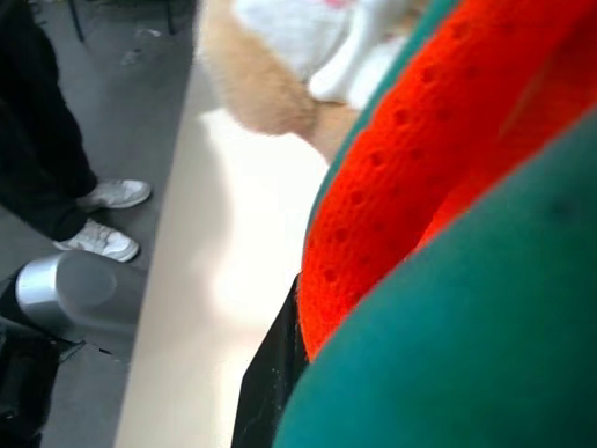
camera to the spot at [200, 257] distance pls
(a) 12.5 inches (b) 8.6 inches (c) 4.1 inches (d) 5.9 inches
(a) 12.5 inches
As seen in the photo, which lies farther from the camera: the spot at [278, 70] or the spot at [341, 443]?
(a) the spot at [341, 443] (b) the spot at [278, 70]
(b) the spot at [278, 70]
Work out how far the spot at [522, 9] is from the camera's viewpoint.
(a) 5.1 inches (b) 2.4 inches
(b) 2.4 inches
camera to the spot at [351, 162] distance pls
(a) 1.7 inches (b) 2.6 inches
(b) 2.6 inches
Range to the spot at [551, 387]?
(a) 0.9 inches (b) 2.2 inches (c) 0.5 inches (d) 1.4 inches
(b) 2.2 inches
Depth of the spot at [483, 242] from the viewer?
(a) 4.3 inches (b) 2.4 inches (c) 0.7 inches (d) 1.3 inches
(b) 2.4 inches
